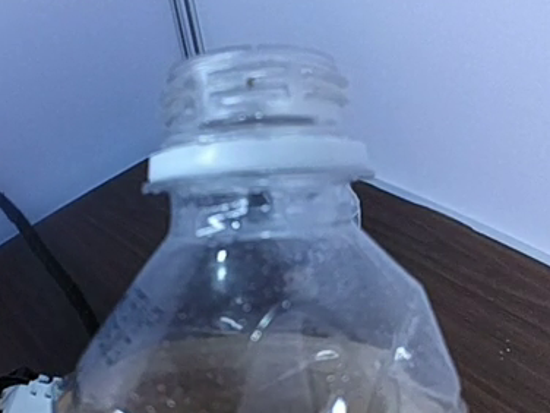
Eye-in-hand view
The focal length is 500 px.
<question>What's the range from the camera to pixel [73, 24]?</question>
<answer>Approximately 27.7 in.</answer>
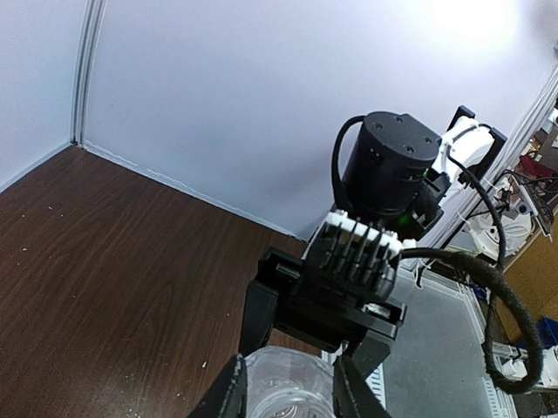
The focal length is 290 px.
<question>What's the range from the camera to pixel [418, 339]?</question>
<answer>Approximately 22.6 in.</answer>
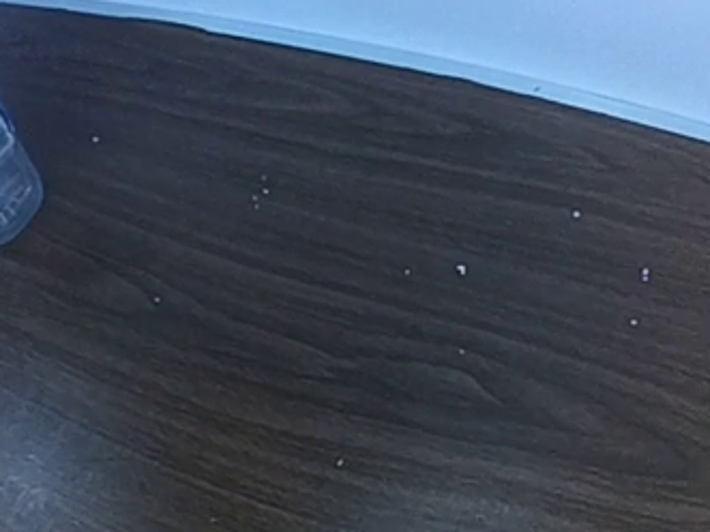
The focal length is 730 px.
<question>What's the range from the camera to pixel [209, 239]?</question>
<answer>Approximately 17.6 in.</answer>
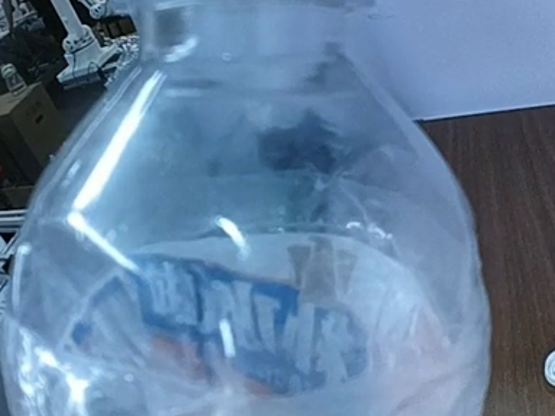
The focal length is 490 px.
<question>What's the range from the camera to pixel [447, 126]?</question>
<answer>Approximately 25.3 in.</answer>
